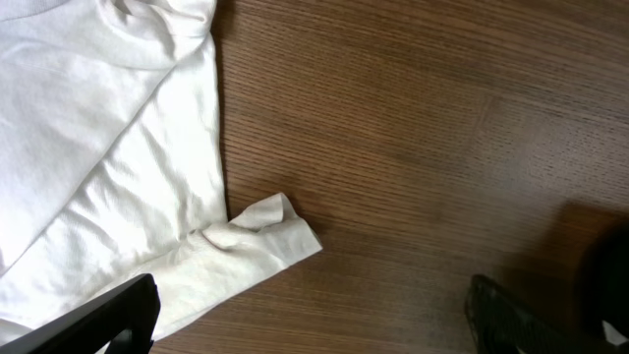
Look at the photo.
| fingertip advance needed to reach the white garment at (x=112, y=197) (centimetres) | 8.3 |
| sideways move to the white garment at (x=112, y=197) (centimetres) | left by 11.3 |
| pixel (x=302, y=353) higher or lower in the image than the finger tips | lower |
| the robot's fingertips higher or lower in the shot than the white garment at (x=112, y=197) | lower |
